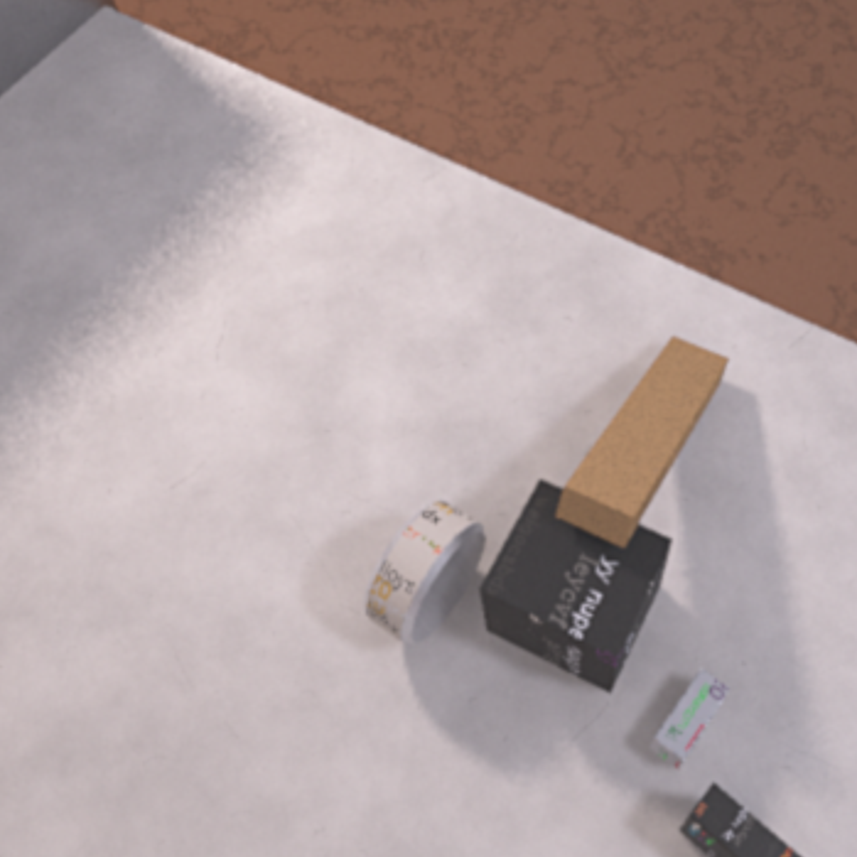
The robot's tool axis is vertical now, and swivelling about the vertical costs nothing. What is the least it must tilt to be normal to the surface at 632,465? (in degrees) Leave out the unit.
27

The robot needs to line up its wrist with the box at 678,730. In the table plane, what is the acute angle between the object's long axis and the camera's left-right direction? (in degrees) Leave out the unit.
50

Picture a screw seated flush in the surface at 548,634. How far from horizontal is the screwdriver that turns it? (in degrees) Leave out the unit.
1

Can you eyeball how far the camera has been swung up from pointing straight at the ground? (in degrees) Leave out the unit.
28

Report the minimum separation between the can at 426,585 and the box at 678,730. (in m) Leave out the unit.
0.147

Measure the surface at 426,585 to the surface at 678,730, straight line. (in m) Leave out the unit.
0.168

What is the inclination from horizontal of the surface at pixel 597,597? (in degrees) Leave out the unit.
0

